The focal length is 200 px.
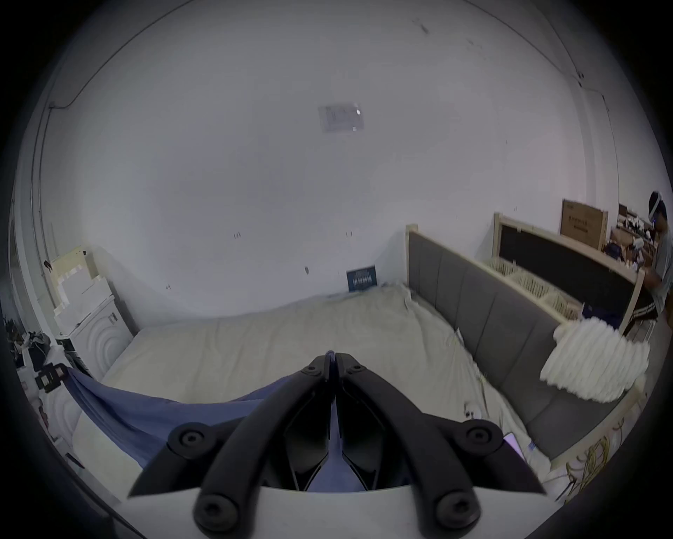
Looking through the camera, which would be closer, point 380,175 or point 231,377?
point 231,377

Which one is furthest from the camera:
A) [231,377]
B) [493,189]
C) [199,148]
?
[493,189]

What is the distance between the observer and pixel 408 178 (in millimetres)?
1012

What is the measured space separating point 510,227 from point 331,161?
52.35 inches

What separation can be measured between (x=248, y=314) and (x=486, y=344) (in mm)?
1187

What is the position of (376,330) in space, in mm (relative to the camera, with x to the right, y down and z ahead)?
(168, 257, 810)

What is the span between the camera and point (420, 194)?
1.053 m

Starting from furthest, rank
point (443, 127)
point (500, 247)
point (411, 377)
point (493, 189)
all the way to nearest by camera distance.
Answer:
point (500, 247) → point (493, 189) → point (443, 127) → point (411, 377)

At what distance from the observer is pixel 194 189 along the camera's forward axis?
2.818 feet

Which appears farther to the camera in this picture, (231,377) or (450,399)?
(231,377)

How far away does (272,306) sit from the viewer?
1.185 meters

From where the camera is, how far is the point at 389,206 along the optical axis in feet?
3.478

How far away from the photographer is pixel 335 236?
3.556ft

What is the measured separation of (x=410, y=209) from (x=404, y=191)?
112 millimetres

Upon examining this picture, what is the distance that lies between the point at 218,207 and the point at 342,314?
87.3 cm

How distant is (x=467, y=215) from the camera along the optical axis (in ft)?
3.748

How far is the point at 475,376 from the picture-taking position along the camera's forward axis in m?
0.470

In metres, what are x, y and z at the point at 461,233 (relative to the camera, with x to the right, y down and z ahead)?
(0.850, -0.247, 1.183)

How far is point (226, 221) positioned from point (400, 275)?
1084 millimetres

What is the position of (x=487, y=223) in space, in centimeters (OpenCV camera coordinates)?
(111.9, -34.9, 118.4)

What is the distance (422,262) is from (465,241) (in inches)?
23.72

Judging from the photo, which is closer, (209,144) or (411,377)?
(411,377)

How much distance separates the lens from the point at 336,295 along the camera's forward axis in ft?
3.812
